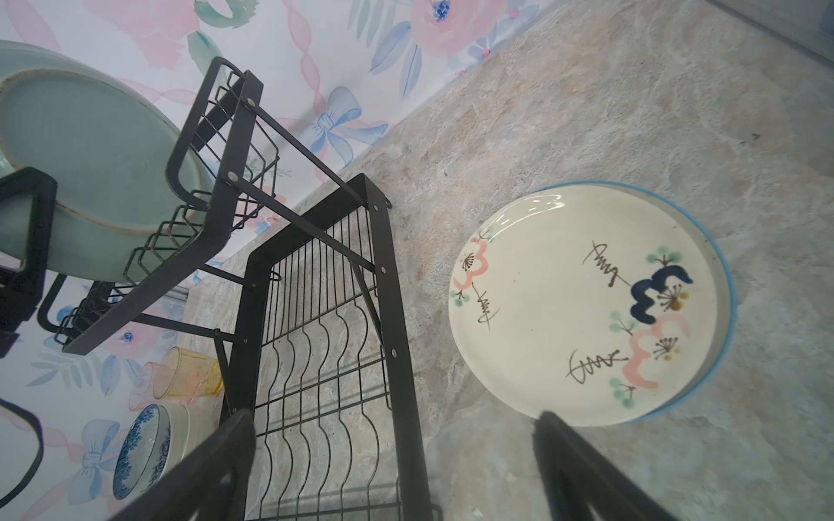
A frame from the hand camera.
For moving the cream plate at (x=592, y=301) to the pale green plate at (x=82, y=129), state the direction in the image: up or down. up
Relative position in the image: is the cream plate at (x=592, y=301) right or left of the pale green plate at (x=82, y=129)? right
